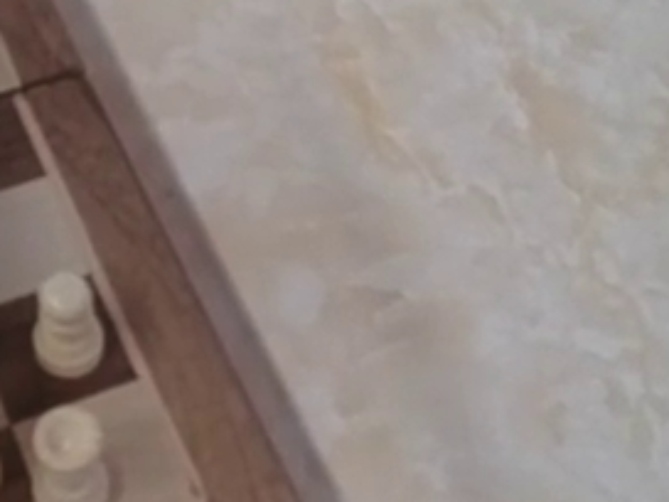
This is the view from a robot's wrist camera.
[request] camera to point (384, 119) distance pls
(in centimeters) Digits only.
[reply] 36.1
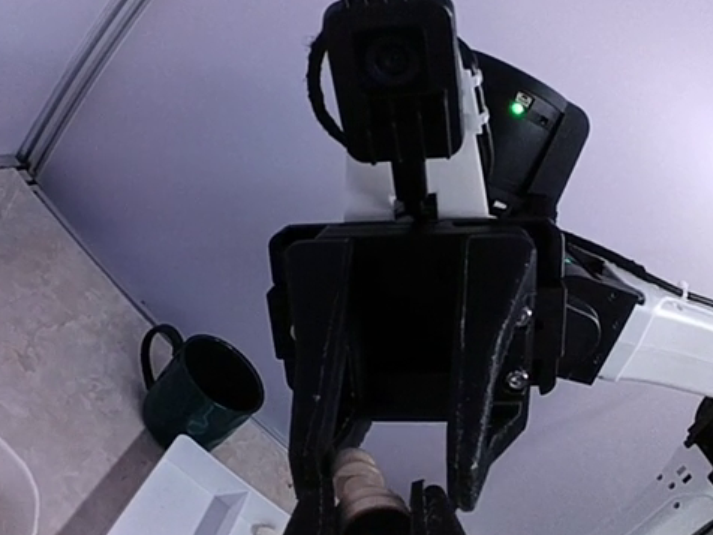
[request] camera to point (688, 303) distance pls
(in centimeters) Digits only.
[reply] 26.8
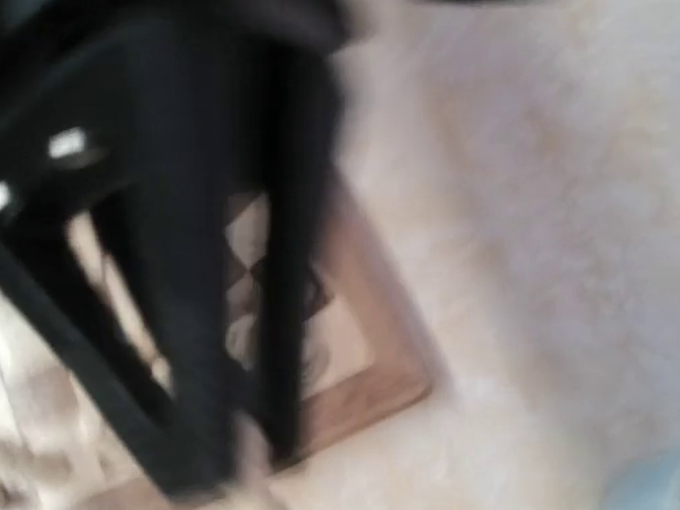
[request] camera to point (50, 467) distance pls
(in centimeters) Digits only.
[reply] 27.9
